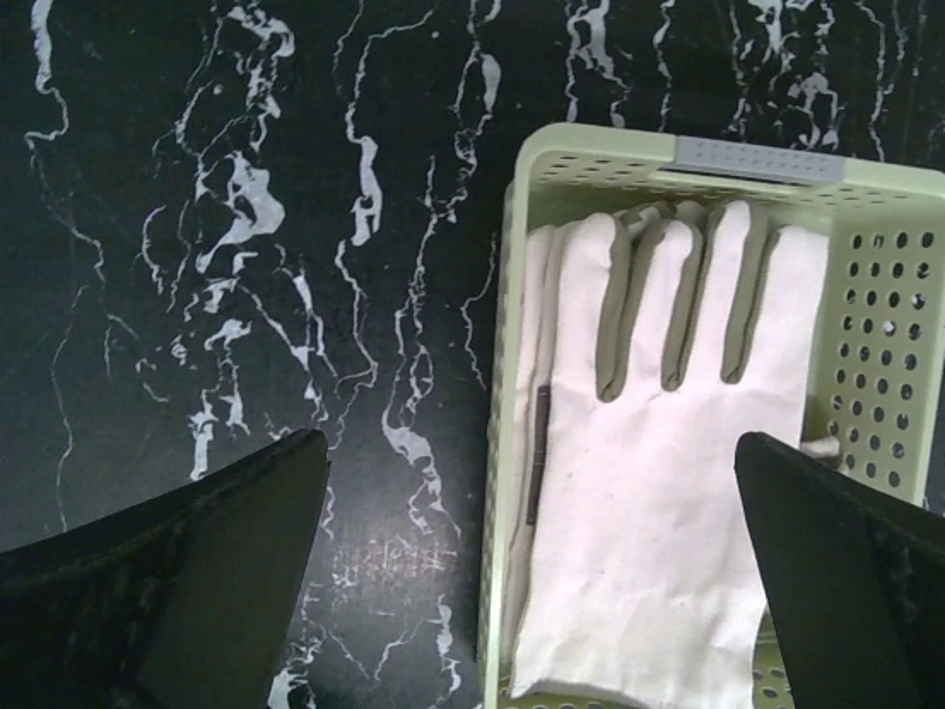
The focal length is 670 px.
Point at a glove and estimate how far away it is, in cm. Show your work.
Pixel: (643, 610)
Opposite edges: (630, 702), (698, 230)
Size in the image = √((698 − 630)² + (702 − 230)²) = 477 px
True size ≈ 24.0 cm
Distance from the camera = focal length × true size / size in the image = 670 × 24.0 / 477 = 33.7 cm
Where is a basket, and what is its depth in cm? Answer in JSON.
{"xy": [891, 219], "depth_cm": 33.5}
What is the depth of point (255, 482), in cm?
11.2
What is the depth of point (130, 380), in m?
0.317
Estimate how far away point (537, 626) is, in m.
0.334
